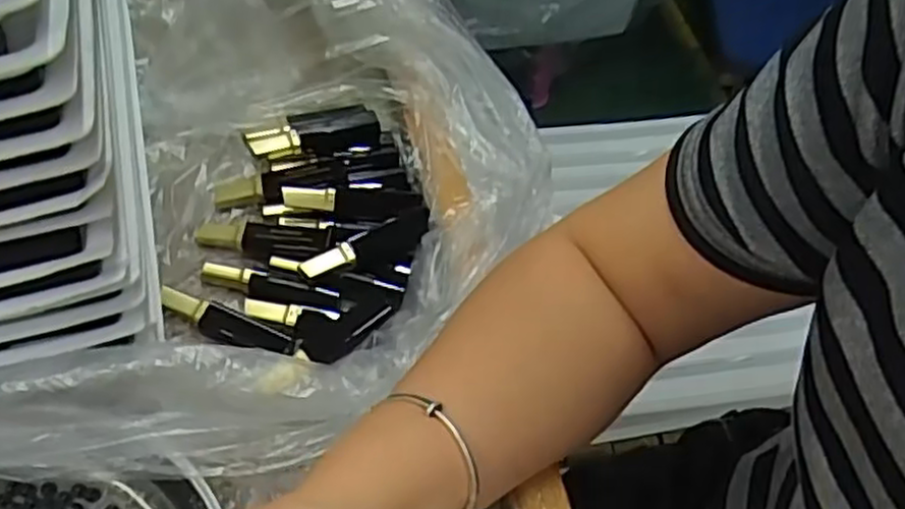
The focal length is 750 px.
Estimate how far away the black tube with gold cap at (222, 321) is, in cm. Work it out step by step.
Endpoints: (161, 300), (295, 354)
Real size: about 8.2 cm
Size in pixels = sqrt((295 - 161)^2 + (354 - 300)^2) = 144 px
Distance from the camera = focal length * real size / size in pixels = 750 * 8.2 / 144 = 42.7 cm
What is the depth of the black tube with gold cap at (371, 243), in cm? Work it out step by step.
Endpoints: (301, 274), (429, 213)
Real size: about 8.2 cm
Size in pixels = sqrt((429 - 301)^2 + (274 - 213)^2) = 142 px
Distance from the camera = focal length * real size / size in pixels = 750 * 8.2 / 142 = 43.3 cm
